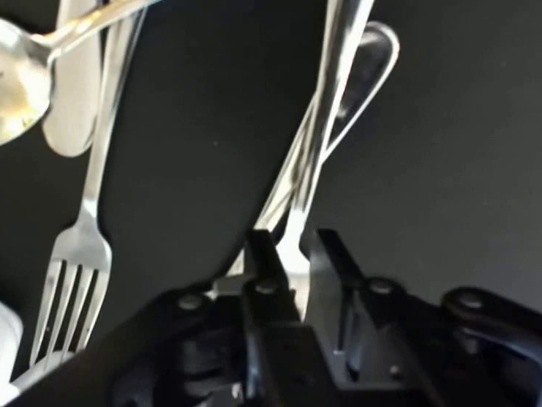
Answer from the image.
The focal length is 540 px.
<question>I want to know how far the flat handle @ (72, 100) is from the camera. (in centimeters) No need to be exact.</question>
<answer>About 17 centimeters from the camera.</answer>
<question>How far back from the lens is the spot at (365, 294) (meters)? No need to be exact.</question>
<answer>Approximately 0.13 meters.</answer>
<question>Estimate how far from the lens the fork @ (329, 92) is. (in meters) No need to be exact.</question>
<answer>Estimated at 0.17 meters.</answer>
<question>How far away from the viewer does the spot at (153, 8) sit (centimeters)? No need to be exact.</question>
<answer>16 centimeters, roughly.</answer>
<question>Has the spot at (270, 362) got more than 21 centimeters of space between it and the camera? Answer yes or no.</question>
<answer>no</answer>
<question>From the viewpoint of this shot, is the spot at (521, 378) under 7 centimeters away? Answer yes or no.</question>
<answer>no</answer>
